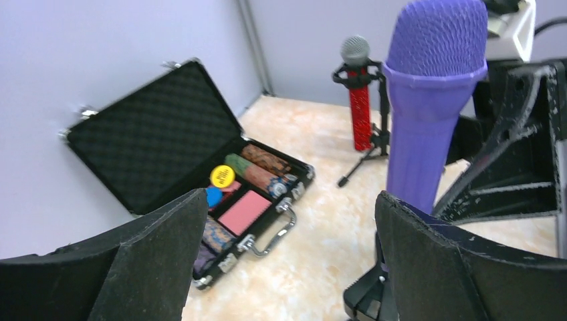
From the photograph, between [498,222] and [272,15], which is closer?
[498,222]

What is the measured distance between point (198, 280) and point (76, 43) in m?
0.457

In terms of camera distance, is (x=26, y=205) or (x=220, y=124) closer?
(x=26, y=205)

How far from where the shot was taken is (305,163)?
592 millimetres

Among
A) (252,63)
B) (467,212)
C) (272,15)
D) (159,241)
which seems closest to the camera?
(159,241)

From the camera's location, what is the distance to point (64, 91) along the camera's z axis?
1.631ft

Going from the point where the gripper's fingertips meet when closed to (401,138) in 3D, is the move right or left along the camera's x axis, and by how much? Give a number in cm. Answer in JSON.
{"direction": "right", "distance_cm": 6.5}

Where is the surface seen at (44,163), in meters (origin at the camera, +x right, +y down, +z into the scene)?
(-0.418, 0.005, 0.490)

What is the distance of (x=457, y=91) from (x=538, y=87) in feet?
0.249

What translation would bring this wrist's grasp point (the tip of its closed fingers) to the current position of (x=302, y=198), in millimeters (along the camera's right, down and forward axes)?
(28, 55, 425)

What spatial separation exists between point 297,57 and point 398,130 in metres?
0.726

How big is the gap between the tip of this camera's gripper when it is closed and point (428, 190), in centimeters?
9.5

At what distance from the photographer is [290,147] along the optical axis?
27.38 inches

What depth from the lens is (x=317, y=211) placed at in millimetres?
543

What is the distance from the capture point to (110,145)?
1.763 feet

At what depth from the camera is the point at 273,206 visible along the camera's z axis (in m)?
0.524

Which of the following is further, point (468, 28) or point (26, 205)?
point (26, 205)

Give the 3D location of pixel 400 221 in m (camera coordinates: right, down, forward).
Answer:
(0.044, 0.024, 0.113)

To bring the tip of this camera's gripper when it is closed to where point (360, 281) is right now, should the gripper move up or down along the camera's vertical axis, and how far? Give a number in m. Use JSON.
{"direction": "down", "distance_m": 0.068}

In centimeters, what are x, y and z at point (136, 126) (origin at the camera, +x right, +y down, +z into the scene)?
(-29.7, -6.8, 56.3)

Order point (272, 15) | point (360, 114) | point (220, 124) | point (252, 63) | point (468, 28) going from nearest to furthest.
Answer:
point (468, 28) < point (360, 114) < point (220, 124) < point (272, 15) < point (252, 63)

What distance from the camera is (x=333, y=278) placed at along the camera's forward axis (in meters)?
0.447

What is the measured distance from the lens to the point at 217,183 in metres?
0.613

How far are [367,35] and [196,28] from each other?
0.411 m

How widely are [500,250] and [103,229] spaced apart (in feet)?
2.283

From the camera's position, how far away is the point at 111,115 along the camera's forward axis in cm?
53.4

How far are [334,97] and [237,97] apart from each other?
29.1 cm
